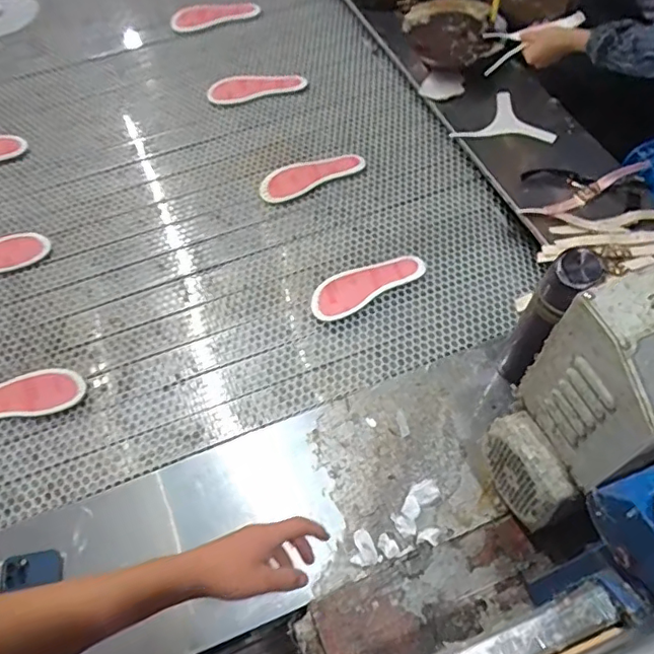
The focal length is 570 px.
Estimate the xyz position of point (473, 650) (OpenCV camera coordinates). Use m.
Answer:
(0.120, 0.266, 0.457)

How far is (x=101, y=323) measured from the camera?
0.98 meters

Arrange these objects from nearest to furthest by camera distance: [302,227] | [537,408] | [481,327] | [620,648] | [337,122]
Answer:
[620,648]
[537,408]
[481,327]
[302,227]
[337,122]

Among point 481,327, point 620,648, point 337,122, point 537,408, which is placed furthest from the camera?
point 337,122

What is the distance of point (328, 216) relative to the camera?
3.584ft

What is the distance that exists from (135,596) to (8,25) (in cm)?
133.6

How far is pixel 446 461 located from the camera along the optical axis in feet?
2.67

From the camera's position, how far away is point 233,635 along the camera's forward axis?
0.70 m

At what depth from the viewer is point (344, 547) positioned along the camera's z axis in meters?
0.75

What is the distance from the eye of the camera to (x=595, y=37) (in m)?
1.08

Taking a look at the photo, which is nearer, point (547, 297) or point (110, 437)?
point (547, 297)

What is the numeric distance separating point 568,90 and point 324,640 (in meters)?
1.13

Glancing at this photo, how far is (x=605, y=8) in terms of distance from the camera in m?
1.21

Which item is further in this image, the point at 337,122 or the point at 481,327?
the point at 337,122

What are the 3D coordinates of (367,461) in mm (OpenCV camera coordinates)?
(59, 197, 818)

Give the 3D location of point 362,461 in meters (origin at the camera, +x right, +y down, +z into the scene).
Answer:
(0.052, 0.197, 0.819)

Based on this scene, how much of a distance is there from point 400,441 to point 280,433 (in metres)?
0.18

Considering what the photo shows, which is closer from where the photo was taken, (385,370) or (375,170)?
(385,370)

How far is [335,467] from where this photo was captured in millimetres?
813

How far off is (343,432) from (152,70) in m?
0.99

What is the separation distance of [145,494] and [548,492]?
52.0 centimetres

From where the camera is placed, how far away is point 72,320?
982mm

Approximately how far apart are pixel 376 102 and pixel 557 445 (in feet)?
2.88
